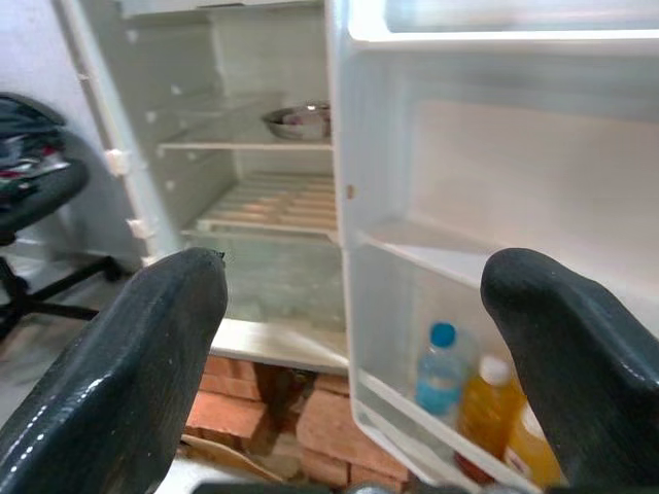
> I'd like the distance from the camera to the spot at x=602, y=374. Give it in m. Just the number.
0.066
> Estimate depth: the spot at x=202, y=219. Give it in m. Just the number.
0.811
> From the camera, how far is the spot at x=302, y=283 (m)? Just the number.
0.814
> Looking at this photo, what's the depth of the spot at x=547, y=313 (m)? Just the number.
0.079
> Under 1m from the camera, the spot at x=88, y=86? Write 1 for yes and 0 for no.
1
